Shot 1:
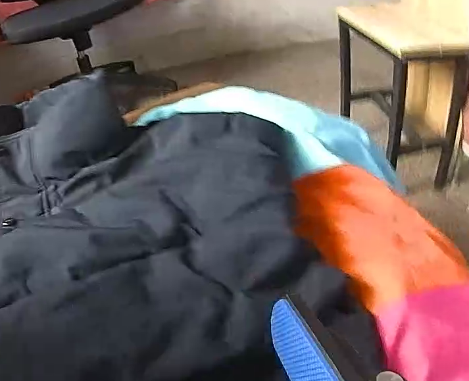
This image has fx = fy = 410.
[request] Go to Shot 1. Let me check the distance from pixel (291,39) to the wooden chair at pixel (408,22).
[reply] 1021 mm.
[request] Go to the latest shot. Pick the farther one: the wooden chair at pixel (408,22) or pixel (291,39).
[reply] Pixel (291,39).
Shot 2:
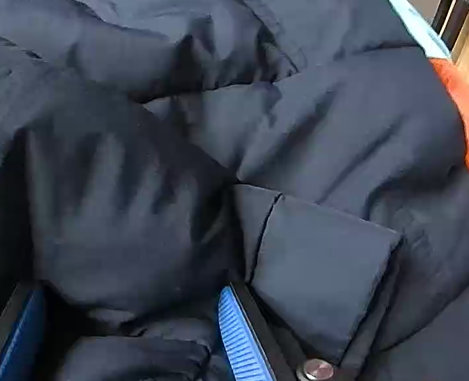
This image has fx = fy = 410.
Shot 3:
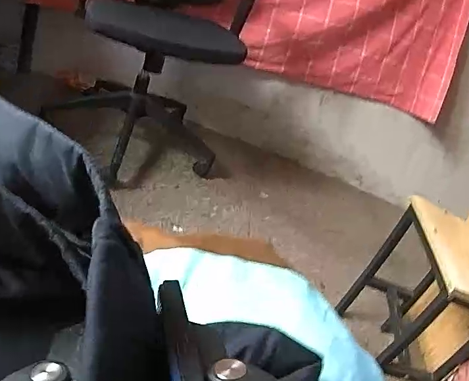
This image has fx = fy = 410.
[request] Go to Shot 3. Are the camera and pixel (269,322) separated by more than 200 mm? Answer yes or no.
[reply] Yes.
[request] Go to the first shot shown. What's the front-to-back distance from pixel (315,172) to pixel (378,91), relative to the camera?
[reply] 776 mm.
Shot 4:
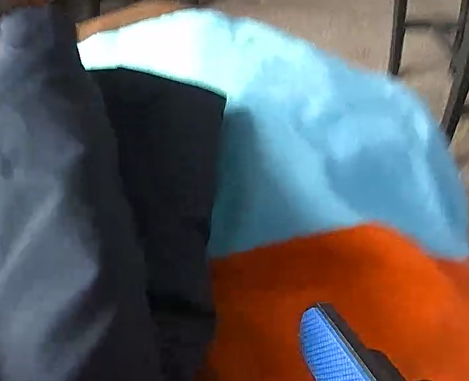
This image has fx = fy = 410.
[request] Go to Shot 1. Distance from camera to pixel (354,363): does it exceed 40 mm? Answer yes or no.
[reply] Yes.
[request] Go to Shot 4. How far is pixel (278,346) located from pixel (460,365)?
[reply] 97 mm.
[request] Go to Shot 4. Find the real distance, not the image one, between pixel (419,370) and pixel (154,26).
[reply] 251 mm.
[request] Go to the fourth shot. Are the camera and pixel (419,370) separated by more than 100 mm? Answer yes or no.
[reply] Yes.
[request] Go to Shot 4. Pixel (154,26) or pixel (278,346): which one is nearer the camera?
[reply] Pixel (278,346).
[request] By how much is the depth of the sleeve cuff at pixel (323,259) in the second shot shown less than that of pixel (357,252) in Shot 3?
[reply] 1340 mm.
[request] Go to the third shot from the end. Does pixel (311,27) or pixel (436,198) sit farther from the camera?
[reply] Pixel (311,27).
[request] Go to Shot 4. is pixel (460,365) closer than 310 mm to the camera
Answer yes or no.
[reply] Yes.
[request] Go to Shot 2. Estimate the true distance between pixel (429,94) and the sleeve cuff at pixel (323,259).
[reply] 101 mm.
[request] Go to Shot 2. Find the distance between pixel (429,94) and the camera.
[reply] 162 mm.
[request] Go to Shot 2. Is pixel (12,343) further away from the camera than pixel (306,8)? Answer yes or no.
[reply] No.
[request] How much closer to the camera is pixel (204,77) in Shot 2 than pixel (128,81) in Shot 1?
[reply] 1321 mm.
